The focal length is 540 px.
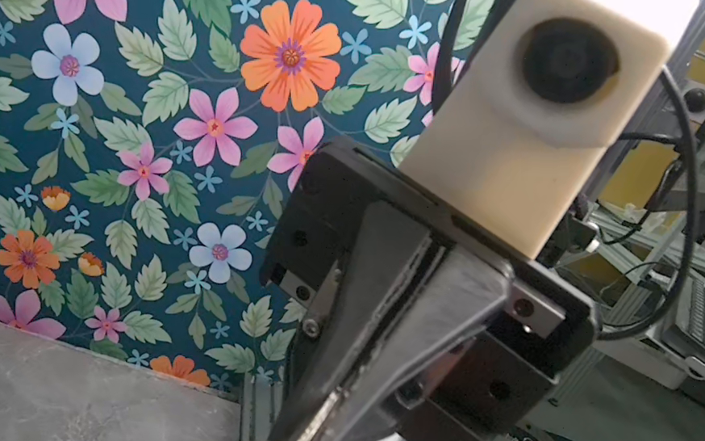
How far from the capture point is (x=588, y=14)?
127mm

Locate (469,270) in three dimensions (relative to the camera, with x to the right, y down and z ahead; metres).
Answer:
(0.031, 0.014, 0.164)

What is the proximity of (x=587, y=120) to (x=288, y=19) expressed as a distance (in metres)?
0.56

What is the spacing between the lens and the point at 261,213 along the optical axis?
0.73 meters

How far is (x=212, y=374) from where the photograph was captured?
0.82 m

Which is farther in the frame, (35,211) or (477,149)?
(35,211)

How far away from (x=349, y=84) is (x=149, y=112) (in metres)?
0.25

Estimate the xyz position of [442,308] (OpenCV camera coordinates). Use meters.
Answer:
(0.022, 0.023, 0.153)

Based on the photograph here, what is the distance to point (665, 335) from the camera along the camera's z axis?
0.62 m

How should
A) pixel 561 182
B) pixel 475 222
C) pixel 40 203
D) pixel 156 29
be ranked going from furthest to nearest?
pixel 40 203 → pixel 156 29 → pixel 475 222 → pixel 561 182

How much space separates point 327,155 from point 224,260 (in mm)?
602

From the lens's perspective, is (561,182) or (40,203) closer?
(561,182)

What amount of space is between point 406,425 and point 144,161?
58.6cm

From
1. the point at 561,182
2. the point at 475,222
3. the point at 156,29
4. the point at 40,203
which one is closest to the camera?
the point at 561,182

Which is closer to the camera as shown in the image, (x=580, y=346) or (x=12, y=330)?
(x=580, y=346)

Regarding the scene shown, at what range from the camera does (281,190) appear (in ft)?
2.37

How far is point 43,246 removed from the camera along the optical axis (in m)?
0.70

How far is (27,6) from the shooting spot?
0.59 meters

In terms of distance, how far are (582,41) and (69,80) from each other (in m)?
0.65

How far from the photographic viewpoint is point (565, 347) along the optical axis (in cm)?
18.2

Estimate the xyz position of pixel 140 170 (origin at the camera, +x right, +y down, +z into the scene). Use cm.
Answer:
(-28.5, -6.2, 68.2)

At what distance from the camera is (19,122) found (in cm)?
63.1

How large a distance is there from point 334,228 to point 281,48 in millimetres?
512
